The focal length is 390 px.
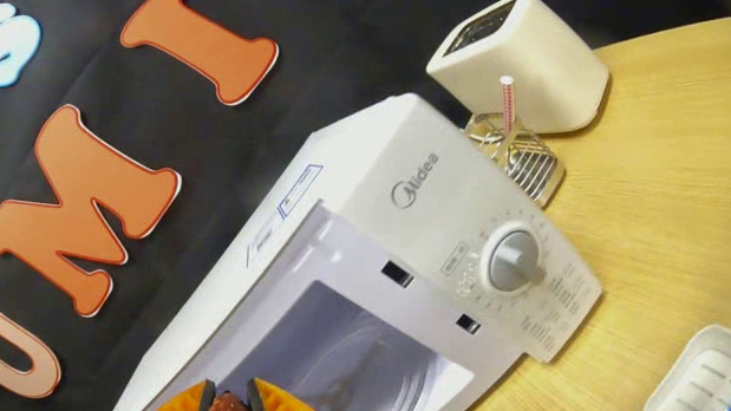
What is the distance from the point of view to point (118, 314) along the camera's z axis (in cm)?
54.4

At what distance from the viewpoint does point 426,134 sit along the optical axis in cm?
18.8

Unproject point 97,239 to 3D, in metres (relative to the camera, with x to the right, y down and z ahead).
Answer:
(-0.449, 0.066, 0.519)

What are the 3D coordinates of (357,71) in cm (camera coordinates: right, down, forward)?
(0.0, -26.7, 63.7)

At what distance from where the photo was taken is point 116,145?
52.0cm

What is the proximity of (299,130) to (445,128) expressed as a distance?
1.506 feet

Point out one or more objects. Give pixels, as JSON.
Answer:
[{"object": "wire holder", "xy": [519, 158]}]

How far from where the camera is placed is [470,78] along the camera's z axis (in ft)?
1.422

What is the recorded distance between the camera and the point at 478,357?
0.263 metres

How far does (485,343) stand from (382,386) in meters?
0.138

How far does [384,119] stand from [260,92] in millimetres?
461

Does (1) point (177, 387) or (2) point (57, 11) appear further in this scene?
(2) point (57, 11)

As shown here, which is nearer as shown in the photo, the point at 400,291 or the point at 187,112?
the point at 400,291

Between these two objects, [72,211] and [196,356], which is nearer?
[196,356]

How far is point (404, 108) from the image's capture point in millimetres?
188

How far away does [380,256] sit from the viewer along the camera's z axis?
0.217 m

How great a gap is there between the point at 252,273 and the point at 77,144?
524 mm

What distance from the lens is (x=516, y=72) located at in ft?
1.185
